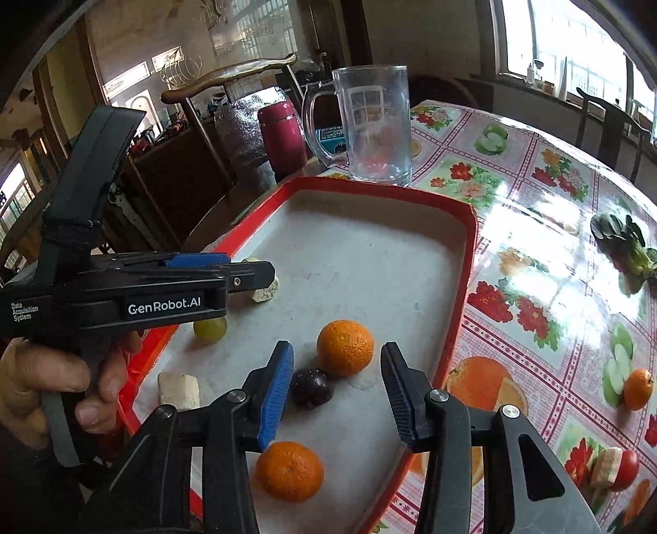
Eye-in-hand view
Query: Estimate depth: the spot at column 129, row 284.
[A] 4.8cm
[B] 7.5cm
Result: [B]
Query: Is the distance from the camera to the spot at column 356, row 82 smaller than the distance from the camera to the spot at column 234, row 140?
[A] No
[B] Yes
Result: [B]
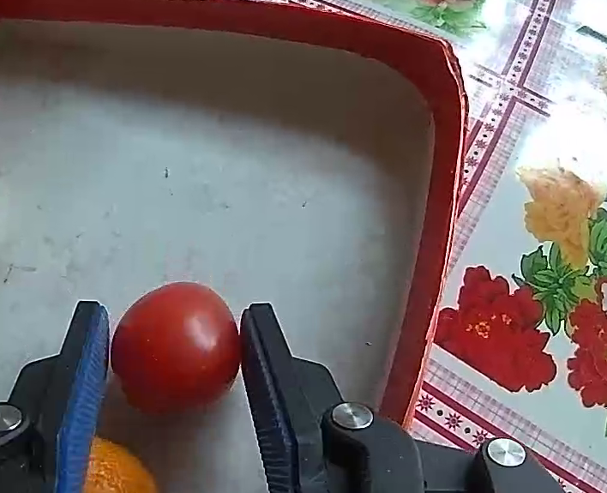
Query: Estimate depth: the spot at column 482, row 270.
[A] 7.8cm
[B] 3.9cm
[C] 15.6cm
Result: [C]
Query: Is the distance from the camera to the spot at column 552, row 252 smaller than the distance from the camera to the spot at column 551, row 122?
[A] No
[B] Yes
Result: [B]
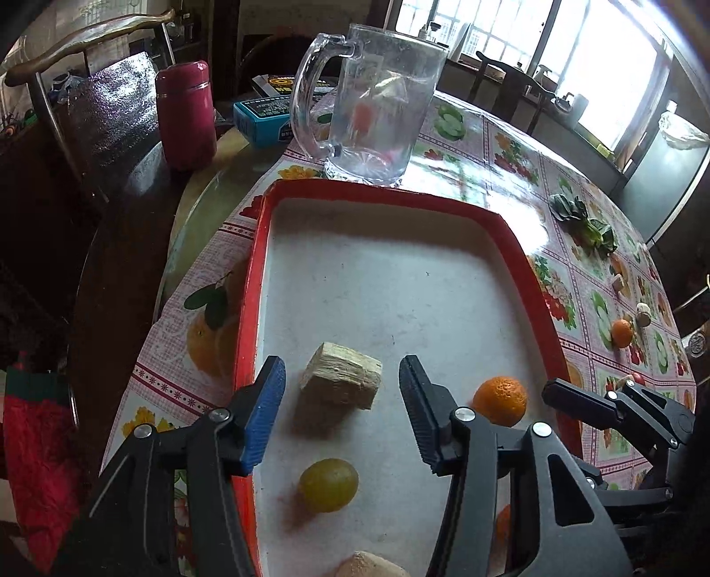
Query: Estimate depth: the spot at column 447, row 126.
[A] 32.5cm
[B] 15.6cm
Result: [A]
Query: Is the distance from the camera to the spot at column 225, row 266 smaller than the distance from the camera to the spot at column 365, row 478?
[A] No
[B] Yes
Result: [A]
